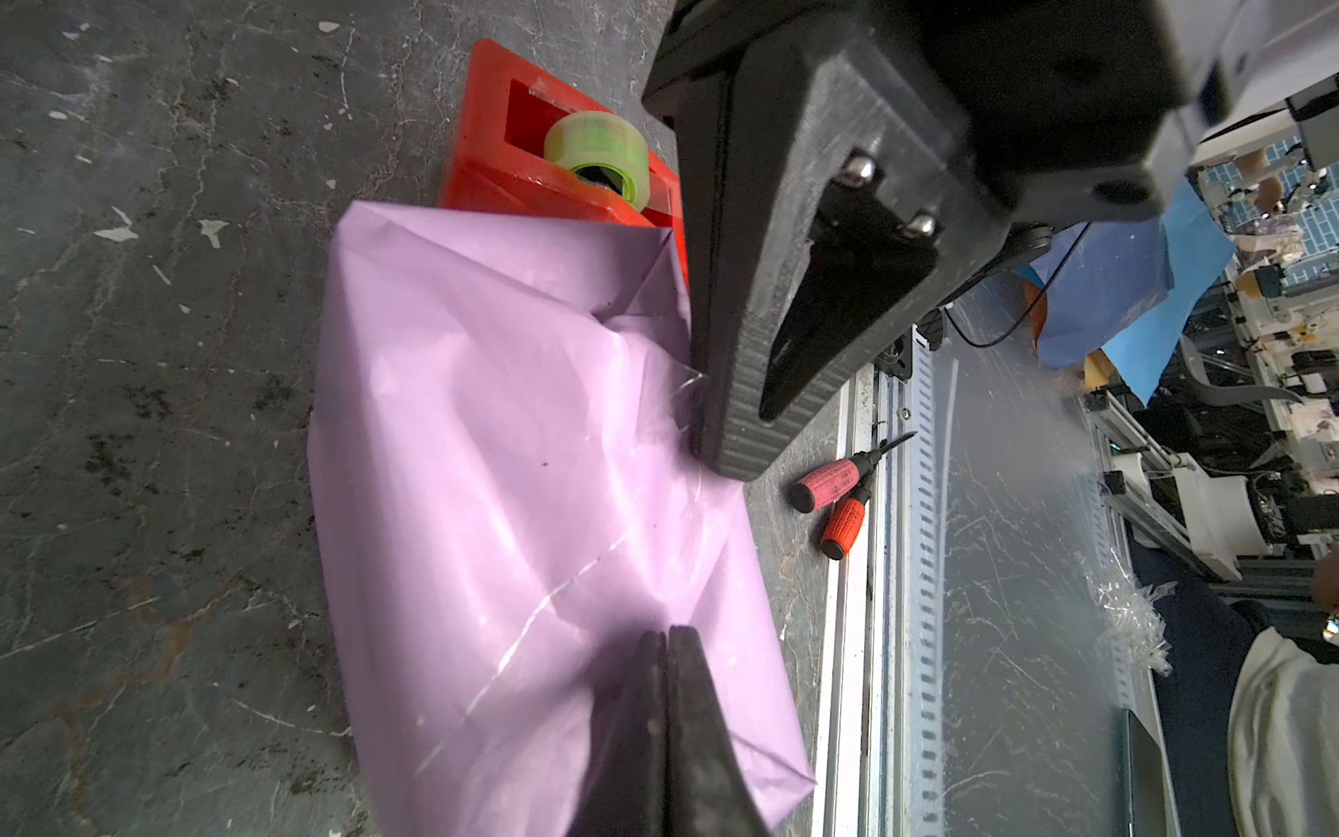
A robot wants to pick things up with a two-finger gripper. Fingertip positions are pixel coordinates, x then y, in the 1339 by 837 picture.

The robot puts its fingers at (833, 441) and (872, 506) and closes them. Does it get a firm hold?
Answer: Yes

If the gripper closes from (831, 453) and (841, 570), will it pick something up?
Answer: Yes

